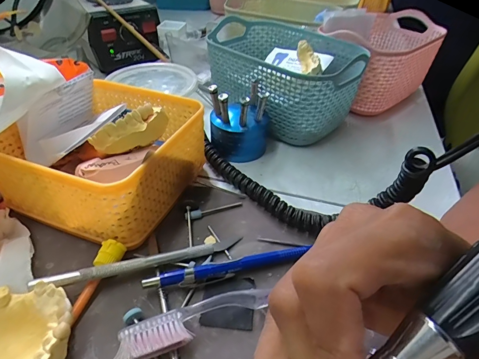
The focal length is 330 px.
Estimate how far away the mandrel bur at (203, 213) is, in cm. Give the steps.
Edges: (190, 215), (241, 206)
Actual size: about 4.3 cm
Size in the image = sqrt((241 - 190)^2 + (215 - 206)^2) = 52 px
Distance = focal length * actual size / size in the image = 330 * 4.3 / 52 = 27.3 cm
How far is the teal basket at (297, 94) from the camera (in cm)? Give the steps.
Edges: (206, 42), (358, 90)
Actual size: about 18.7 cm
Size in the image = sqrt((358 - 206)^2 + (90 - 42)^2) = 159 px
Distance = focal length * actual size / size in the image = 330 * 18.7 / 159 = 38.8 cm
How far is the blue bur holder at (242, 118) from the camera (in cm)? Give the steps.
Edges: (252, 81), (252, 161)
Actual size: about 7.9 cm
Size in the image = 161 - 81 = 80 px
Distance = focal length * actual size / size in the image = 330 * 7.9 / 80 = 32.6 cm
